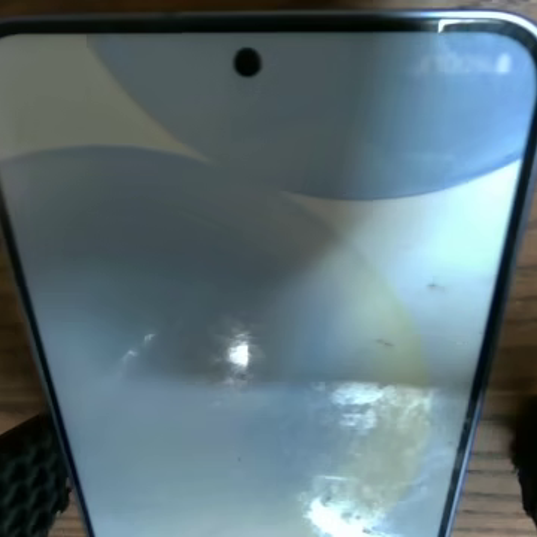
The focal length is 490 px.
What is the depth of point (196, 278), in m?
0.074
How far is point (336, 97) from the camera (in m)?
0.062
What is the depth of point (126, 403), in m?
0.086
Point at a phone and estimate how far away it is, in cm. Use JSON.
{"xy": [263, 166], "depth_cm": 6.6}
